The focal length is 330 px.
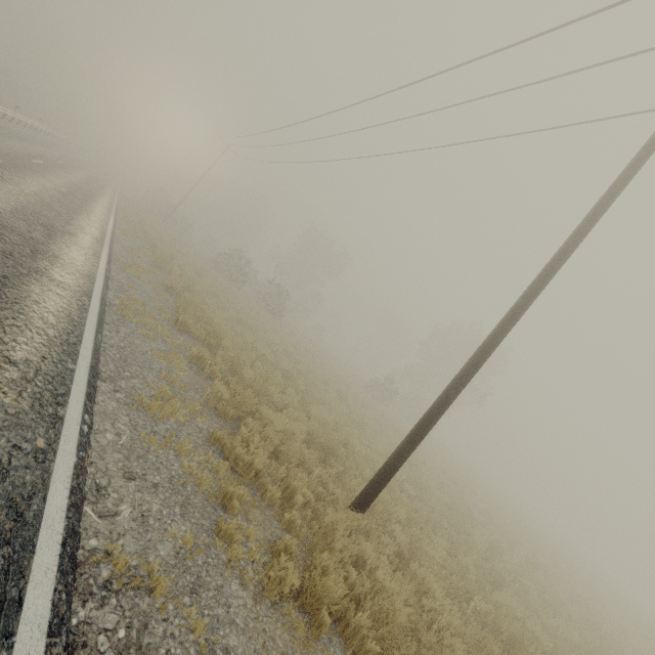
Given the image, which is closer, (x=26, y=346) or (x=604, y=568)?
(x=26, y=346)

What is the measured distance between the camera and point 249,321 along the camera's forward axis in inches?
673

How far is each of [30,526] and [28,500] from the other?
0.77 ft

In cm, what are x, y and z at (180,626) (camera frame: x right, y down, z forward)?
(-122, 249, 272)

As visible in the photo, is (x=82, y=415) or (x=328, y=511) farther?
(x=328, y=511)

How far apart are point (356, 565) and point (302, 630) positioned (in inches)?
91.5

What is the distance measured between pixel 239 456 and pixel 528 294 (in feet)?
19.3

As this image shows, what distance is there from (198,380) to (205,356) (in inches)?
34.4

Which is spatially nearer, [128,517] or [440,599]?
[128,517]

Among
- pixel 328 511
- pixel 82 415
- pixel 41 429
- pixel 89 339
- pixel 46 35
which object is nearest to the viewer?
pixel 41 429

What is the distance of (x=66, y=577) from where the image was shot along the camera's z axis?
7.93 feet

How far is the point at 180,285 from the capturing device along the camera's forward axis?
13.8 m

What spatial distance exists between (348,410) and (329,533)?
10282mm

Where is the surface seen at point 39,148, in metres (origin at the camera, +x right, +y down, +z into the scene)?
(-17.94, -11.12, 20.39)

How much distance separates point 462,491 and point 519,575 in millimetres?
6062

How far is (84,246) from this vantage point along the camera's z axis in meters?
9.52

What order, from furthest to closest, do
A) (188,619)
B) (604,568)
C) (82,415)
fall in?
1. (604,568)
2. (82,415)
3. (188,619)

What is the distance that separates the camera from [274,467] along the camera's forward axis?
6352 millimetres

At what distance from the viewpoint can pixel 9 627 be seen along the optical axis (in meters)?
1.96

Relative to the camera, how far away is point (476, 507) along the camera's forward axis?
667 inches
